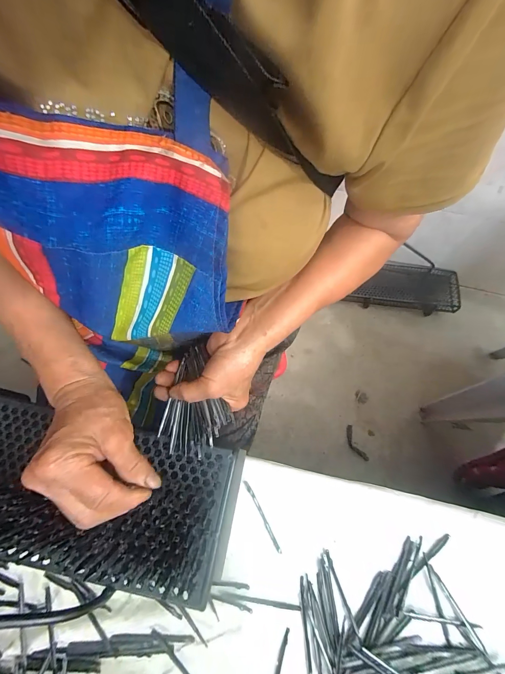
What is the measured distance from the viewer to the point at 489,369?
3.296 feet

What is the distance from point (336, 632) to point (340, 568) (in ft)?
0.191

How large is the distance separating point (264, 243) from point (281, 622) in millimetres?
412

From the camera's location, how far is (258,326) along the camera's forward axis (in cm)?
29.2

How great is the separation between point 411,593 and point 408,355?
797 millimetres

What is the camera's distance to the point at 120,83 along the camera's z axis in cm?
14.2

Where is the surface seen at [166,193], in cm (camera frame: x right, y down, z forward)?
(-5.1, -8.5, 17.1)

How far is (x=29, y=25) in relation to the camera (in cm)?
12.7

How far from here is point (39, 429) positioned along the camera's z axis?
1.065ft

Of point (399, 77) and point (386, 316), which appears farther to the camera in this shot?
point (386, 316)

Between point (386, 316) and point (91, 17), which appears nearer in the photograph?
point (91, 17)

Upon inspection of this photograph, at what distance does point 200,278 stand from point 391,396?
94.3cm

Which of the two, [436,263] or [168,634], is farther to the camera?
[436,263]

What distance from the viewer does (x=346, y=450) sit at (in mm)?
902

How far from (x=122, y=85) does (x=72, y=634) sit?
497mm

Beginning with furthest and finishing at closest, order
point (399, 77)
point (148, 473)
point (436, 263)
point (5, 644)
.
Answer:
point (436, 263), point (5, 644), point (148, 473), point (399, 77)

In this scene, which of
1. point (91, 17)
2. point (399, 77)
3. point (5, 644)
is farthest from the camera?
point (5, 644)

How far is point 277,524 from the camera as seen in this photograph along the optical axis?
0.363 metres

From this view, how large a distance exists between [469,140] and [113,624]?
0.555 m

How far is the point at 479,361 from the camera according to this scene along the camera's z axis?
40.36 inches

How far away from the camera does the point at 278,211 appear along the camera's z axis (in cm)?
21.7

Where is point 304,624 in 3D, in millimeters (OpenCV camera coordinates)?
(59, 325, 329)

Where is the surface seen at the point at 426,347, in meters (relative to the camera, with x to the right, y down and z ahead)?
(0.612, 0.039, 1.019)
